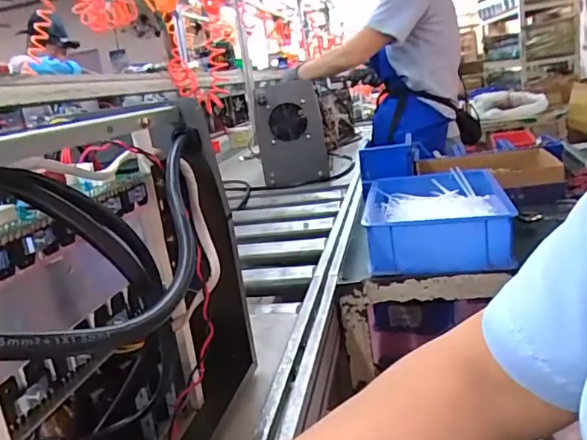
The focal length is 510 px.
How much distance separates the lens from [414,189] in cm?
95.5

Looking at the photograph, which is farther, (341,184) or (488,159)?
(341,184)

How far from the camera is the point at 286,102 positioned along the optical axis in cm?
155.2

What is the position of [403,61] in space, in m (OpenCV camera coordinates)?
(0.340, -0.490, 1.564)

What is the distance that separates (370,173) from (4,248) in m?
0.828

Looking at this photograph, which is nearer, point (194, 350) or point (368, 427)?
point (368, 427)

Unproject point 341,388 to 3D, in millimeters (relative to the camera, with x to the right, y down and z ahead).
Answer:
(75, 264, 811)

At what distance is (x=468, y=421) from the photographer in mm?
309

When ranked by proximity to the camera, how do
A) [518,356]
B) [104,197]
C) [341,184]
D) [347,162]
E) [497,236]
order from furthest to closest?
[347,162] > [341,184] > [497,236] > [104,197] > [518,356]

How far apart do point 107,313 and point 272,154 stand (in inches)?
47.65

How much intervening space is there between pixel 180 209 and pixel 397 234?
15.61 inches

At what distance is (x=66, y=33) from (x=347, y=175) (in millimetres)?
1833

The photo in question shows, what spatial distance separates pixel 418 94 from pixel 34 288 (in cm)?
143.6

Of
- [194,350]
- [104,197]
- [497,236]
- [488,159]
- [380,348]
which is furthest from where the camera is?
[380,348]

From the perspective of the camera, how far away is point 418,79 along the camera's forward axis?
5.260 feet

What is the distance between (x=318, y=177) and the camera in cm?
156.2

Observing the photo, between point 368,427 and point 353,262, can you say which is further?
point 353,262

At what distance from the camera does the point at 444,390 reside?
0.313 meters

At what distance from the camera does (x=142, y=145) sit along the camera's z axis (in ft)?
1.461

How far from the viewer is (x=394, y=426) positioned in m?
0.308

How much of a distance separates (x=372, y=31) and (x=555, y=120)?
1.295 m

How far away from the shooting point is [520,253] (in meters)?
0.850

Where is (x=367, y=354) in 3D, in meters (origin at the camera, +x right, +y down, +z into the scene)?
(0.110, 0.200, 0.768)
